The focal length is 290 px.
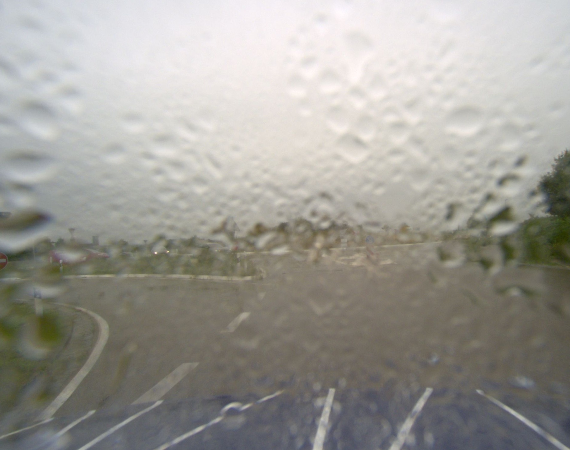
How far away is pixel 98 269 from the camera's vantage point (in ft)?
77.4

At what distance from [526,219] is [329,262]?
17.8m

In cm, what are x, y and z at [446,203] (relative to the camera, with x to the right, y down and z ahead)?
(1330, -182, 2186)

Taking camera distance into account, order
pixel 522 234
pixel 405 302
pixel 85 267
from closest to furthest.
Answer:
pixel 405 302 → pixel 522 234 → pixel 85 267

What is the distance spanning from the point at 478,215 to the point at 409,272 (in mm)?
61925

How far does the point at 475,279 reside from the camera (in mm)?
9295

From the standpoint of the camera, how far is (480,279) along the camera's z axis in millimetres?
9160

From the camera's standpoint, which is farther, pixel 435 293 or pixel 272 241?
pixel 272 241

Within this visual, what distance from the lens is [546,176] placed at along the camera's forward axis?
17014mm

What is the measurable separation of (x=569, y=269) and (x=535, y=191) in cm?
1109

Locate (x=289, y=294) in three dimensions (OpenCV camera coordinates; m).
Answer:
(0.23, 2.36, 9.61)

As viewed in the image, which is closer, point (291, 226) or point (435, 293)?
point (435, 293)

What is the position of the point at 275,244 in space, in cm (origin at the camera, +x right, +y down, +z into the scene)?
(-75, 246, 3608)

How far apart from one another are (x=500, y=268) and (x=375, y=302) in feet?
35.6

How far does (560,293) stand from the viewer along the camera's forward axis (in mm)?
6190

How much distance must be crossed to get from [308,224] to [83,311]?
4098 centimetres

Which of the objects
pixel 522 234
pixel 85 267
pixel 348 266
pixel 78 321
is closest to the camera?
pixel 78 321

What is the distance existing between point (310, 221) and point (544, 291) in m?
46.5

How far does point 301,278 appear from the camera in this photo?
44.3ft

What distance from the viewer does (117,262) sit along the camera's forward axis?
2827 cm

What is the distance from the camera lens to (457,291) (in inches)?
297

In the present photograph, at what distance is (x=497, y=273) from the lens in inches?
528

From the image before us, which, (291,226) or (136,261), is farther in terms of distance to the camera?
(291,226)
